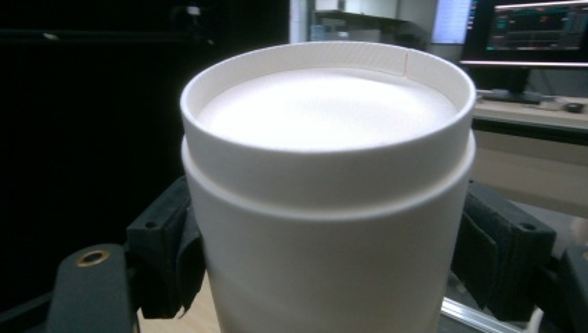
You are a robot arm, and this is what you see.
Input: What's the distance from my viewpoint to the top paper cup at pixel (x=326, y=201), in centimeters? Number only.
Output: 4.8
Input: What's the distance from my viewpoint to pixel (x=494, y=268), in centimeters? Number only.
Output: 7.0
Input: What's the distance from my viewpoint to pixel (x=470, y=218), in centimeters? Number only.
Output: 7.9
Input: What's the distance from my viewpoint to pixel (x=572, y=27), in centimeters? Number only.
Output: 117.4
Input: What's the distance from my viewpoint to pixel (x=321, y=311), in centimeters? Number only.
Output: 6.0
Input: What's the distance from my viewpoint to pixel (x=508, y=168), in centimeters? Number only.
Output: 132.6
